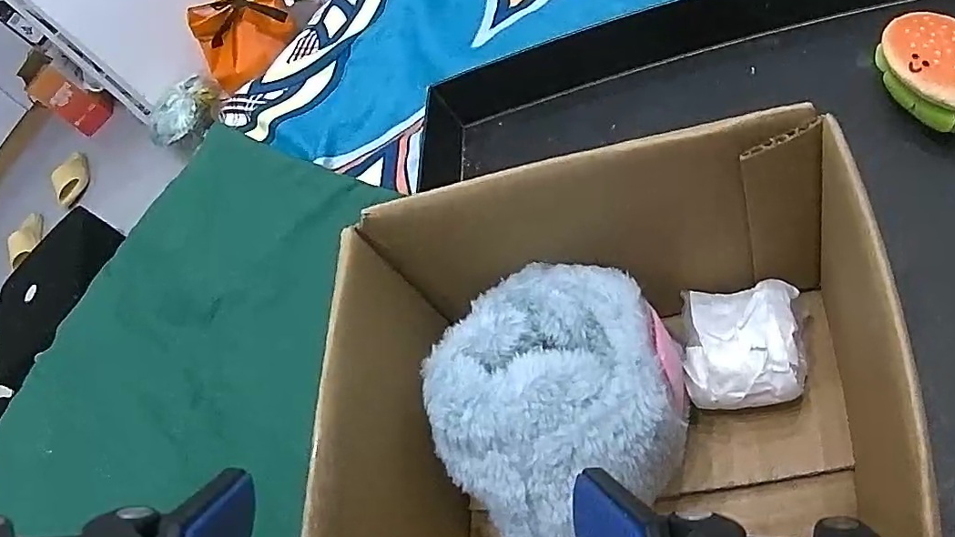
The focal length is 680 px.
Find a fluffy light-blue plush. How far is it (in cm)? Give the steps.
Pixel: (545, 404)
Edge pixels: (460, 488), (654, 341)
Apparent size = sqrt((654 - 460)**2 + (488 - 341)**2) = 243 px
True size ~ 7.1 cm
Depth = focal length * true size / apparent size = 680 * 7.1 / 243 = 19.9 cm
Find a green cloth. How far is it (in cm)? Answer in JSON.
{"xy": [153, 366], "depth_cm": 43.1}
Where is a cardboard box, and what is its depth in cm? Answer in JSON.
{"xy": [881, 295], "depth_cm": 12.7}
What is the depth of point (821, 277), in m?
0.206
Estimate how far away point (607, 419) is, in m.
0.175
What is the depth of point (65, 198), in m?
1.667
